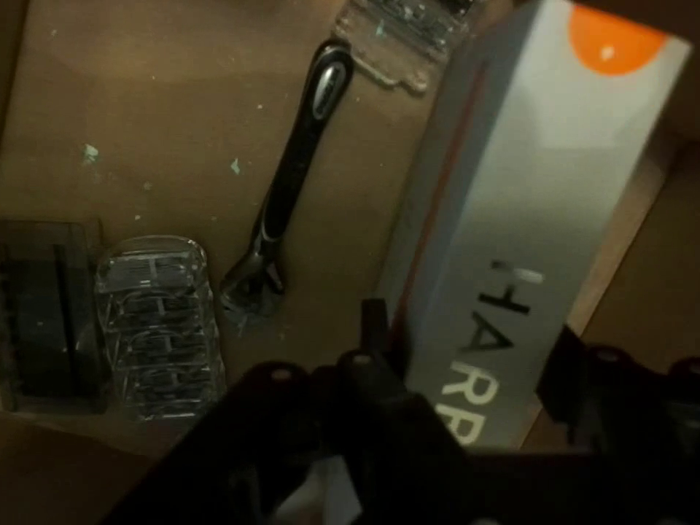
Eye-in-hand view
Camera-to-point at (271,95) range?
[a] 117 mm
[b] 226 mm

[b]

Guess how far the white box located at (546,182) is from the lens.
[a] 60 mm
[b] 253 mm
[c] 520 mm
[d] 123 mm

[d]

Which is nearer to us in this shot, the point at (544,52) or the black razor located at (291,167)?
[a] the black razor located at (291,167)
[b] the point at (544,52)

[b]

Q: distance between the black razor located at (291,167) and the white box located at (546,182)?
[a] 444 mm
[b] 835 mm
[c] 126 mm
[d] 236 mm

[c]

